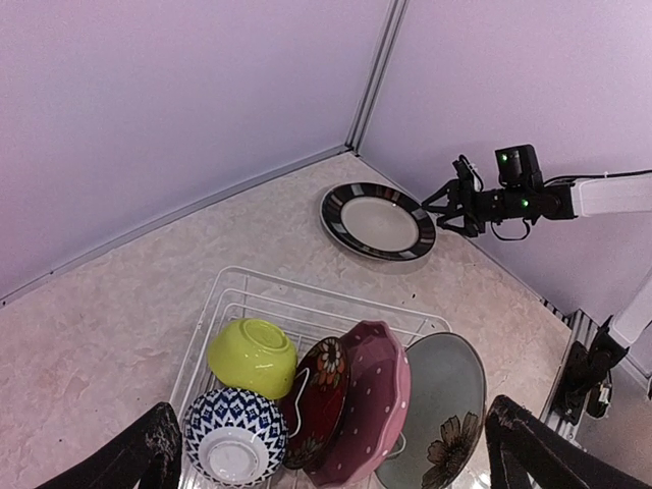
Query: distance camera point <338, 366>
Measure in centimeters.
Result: 35.9 cm
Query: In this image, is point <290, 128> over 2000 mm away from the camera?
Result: no
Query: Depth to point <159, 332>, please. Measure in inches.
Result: 18.3 in
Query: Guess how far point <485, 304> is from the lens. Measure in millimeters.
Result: 652 mm
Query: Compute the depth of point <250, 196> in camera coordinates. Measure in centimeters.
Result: 70.6 cm
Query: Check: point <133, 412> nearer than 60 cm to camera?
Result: yes
